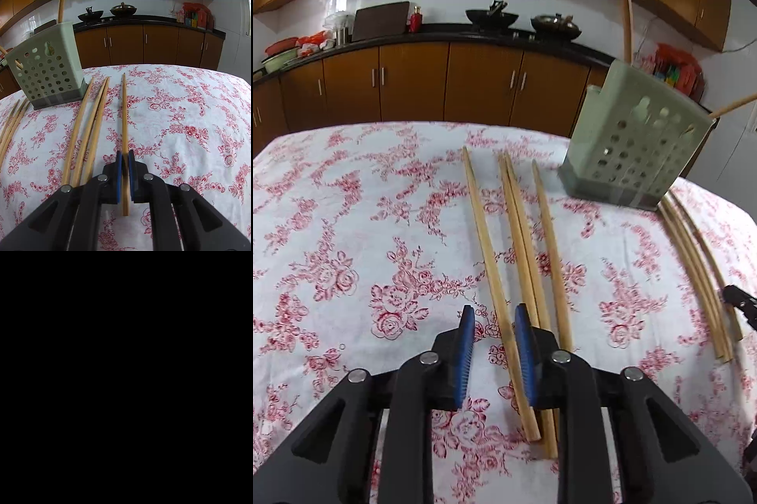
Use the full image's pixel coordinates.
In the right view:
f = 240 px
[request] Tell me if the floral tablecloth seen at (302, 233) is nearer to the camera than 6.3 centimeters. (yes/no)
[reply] No
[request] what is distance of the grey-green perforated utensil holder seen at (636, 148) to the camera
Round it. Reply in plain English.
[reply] Approximately 18 centimeters.
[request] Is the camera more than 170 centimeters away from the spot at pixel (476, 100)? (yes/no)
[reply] No
